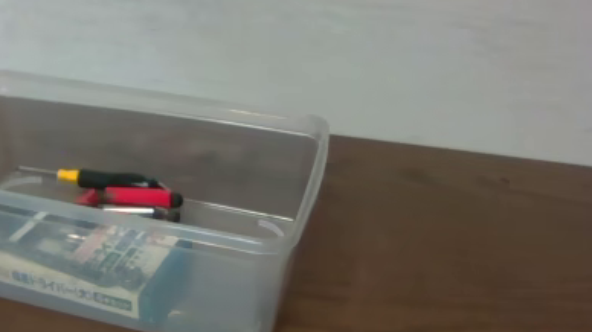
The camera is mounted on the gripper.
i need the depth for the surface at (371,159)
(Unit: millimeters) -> 576 mm
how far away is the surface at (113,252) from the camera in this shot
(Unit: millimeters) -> 270 mm
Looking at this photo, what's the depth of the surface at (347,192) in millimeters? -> 501 mm
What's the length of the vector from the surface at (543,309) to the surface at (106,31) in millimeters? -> 534 mm
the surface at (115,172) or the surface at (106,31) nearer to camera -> the surface at (115,172)
